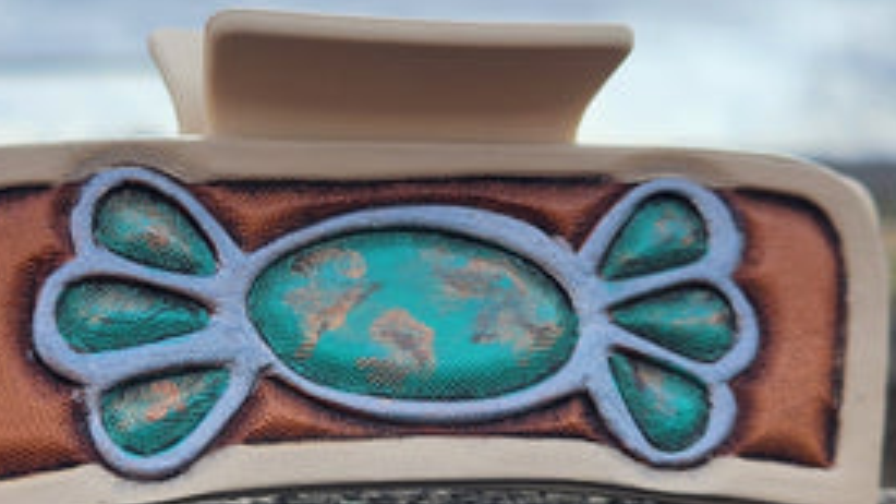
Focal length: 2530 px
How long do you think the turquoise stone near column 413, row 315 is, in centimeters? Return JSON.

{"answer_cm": 3.5}

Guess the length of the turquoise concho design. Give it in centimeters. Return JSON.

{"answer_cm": 7.7}

